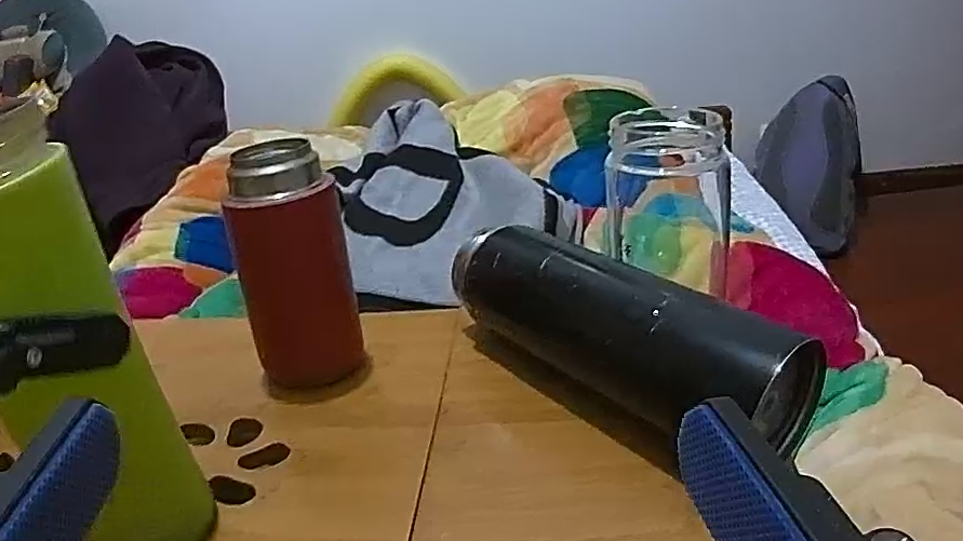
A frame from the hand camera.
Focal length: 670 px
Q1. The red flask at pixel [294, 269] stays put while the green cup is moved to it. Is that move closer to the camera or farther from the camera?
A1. farther

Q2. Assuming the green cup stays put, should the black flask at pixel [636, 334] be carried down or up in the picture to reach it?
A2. up

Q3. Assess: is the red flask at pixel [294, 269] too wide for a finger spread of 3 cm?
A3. yep

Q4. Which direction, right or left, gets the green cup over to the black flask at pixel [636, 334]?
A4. right

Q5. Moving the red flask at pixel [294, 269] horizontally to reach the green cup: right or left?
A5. left

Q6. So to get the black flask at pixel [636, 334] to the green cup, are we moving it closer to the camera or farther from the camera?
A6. closer

